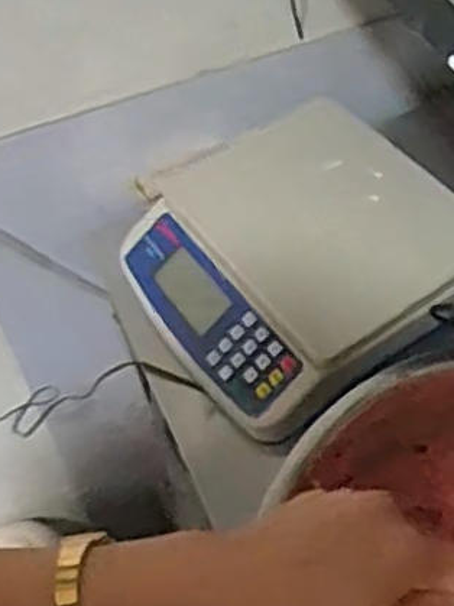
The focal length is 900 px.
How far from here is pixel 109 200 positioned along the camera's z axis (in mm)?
778

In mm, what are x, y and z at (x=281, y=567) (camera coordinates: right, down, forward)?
(22, 107, 365)

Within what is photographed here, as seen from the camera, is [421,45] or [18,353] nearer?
[421,45]

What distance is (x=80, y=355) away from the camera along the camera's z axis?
0.88m

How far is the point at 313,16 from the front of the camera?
716 millimetres

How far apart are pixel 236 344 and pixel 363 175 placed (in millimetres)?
168

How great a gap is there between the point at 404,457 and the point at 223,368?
159 mm

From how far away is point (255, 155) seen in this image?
72.6 centimetres

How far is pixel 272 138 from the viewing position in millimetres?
727

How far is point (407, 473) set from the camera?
54.2 cm

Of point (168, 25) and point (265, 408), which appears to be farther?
point (168, 25)

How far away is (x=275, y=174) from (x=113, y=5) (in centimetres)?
17.6

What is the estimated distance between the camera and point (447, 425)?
1.766 ft

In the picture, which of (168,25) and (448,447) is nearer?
(448,447)

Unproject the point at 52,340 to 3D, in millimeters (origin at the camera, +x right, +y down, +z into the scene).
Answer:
(-164, 35, 867)

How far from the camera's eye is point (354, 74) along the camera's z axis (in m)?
0.75

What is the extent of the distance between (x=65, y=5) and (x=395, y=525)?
47.4cm

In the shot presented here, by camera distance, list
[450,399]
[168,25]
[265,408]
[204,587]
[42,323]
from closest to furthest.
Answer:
[204,587]
[450,399]
[265,408]
[168,25]
[42,323]

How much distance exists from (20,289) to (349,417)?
0.41 m

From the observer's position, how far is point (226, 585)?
363 mm

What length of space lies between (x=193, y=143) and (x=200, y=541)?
45.2 centimetres

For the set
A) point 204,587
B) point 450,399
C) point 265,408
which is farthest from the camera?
point 265,408

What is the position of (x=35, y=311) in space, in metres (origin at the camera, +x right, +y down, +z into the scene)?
(-0.175, 0.008, 0.840)
